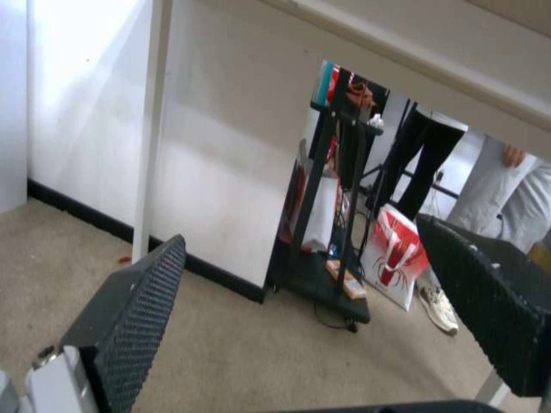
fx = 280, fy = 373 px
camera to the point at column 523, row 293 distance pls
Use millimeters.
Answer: approximately 70 mm
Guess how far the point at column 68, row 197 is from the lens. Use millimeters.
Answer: approximately 1010 mm
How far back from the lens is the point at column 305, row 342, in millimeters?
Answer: approximately 957 mm
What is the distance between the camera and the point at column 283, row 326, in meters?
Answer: approximately 0.977 m
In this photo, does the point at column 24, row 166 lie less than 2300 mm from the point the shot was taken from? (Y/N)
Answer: Y
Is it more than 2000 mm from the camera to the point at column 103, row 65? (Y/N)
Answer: N
